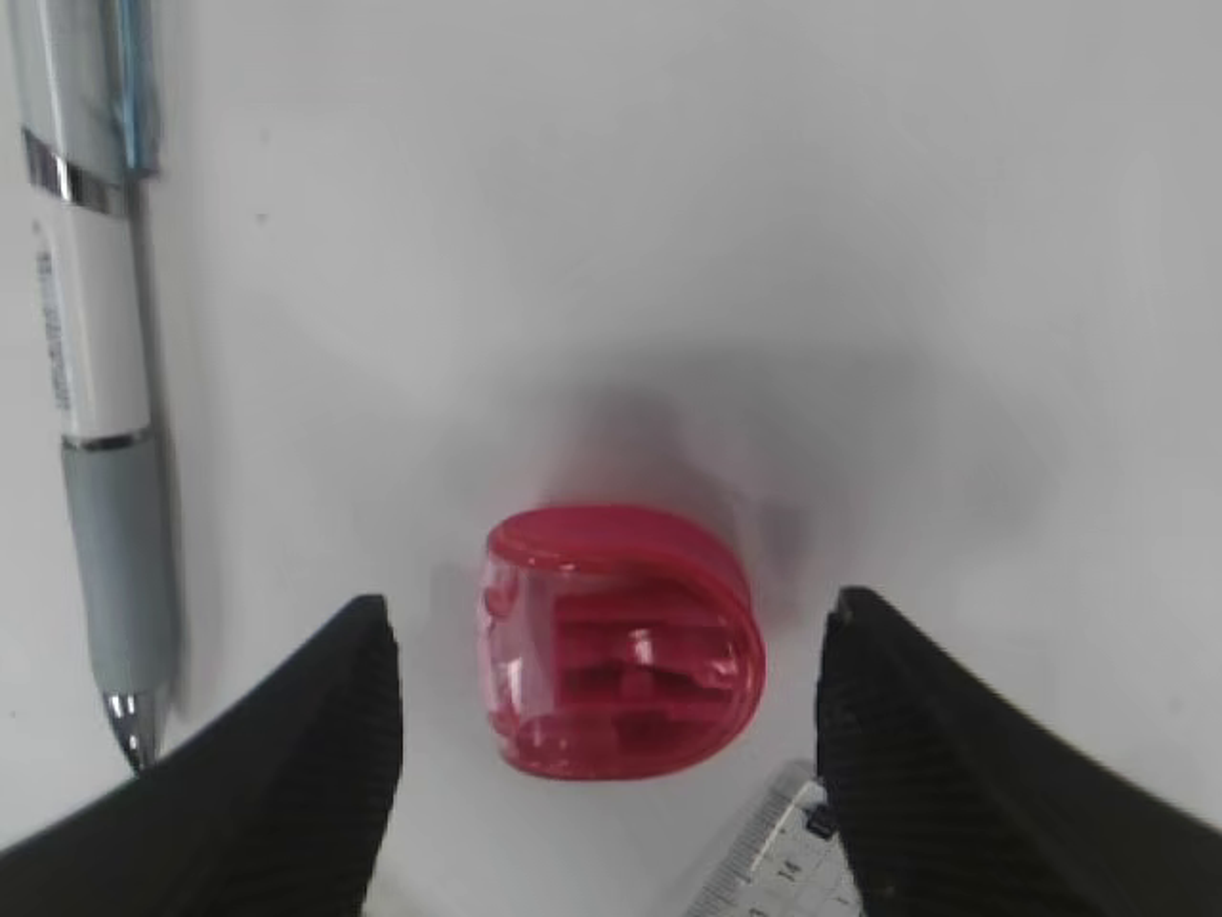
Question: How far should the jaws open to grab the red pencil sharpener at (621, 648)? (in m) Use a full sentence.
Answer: Measured across, the red pencil sharpener at (621, 648) comes to 0.039m.

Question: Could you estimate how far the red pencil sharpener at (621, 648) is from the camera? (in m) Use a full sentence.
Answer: The range from the camera to the red pencil sharpener at (621, 648) is 0.130m.

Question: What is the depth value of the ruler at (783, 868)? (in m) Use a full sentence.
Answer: The distance from the camera to the ruler at (783, 868) is 0.157m.

